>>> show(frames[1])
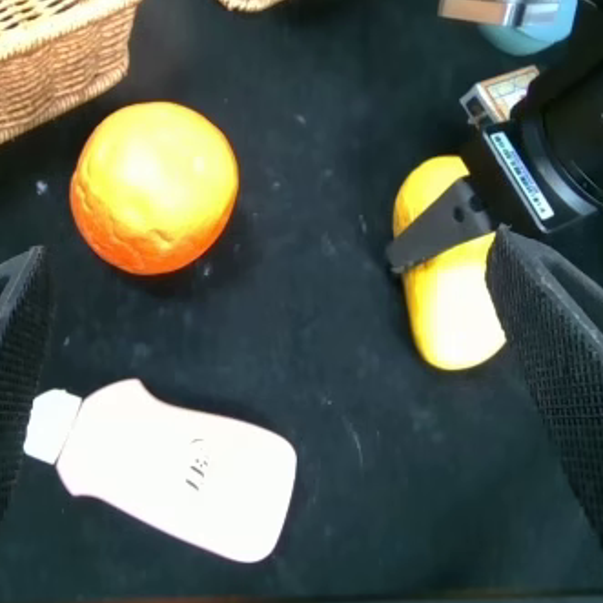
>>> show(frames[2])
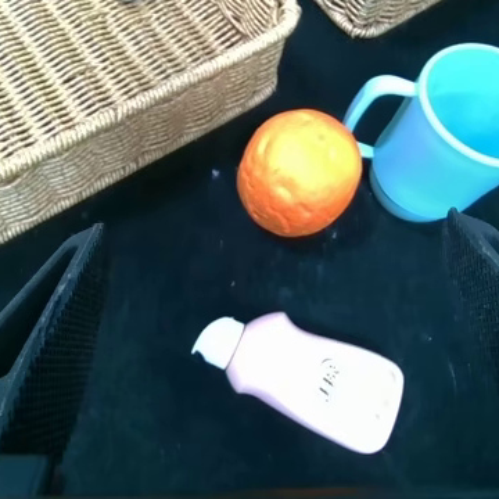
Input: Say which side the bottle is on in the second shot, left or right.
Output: Right
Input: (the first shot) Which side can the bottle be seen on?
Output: Left
